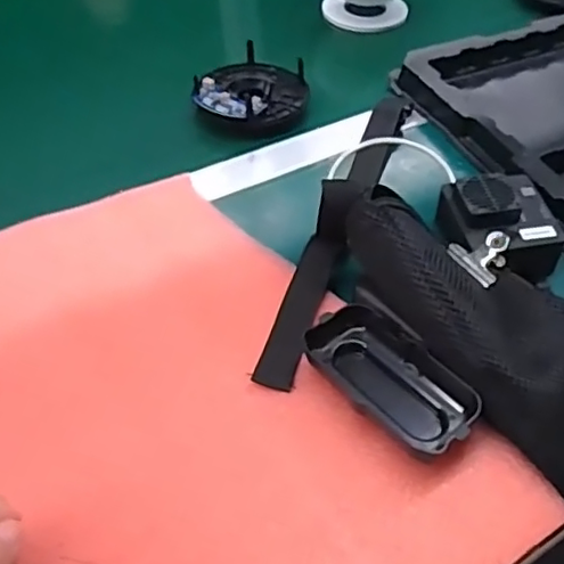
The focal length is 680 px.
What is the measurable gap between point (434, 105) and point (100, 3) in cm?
122.3

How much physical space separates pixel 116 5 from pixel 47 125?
31.9 cm

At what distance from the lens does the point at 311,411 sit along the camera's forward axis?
40.0 cm

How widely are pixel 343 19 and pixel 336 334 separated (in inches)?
18.59

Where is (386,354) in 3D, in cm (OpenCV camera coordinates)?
(6.6, 4.5, 41.6)

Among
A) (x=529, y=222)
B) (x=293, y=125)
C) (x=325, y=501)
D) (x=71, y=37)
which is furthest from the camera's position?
(x=71, y=37)

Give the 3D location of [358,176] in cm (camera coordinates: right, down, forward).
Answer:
(6.6, -8.8, 57.5)

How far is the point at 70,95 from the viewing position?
164.4 centimetres

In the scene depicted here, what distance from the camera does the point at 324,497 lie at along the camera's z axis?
36.0 centimetres

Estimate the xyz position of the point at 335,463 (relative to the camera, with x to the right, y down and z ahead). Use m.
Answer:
(0.031, 0.101, 0.374)

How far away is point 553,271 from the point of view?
1.600 feet

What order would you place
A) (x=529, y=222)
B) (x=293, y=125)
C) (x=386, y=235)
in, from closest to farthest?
(x=386, y=235), (x=529, y=222), (x=293, y=125)

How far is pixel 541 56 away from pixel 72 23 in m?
1.19

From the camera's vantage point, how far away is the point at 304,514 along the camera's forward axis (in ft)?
1.16

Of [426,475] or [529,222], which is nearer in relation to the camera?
[426,475]

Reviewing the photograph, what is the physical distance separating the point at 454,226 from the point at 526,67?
0.998 ft

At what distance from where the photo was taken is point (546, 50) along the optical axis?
693mm

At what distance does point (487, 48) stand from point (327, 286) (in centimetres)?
34.9

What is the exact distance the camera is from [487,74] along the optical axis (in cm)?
67.3

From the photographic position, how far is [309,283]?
46.5 cm

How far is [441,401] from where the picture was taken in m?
0.39
